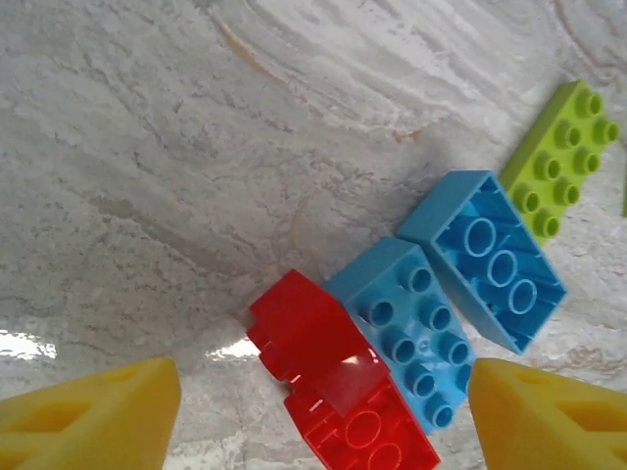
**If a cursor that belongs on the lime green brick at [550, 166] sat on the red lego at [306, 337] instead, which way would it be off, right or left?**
Left

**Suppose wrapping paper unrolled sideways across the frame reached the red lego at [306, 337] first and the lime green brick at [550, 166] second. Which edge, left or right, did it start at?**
Left

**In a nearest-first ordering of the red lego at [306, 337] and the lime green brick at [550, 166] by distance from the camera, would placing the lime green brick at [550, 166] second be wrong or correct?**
Correct

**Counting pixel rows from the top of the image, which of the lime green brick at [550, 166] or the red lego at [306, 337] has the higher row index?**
The red lego

